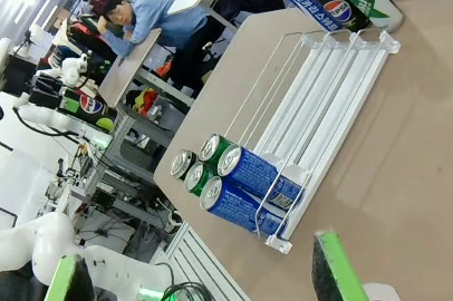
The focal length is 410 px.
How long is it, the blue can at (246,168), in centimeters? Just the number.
12.9

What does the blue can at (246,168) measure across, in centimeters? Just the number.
5.0

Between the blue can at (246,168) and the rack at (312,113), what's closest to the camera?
blue can

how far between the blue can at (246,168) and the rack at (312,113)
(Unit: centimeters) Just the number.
20.9

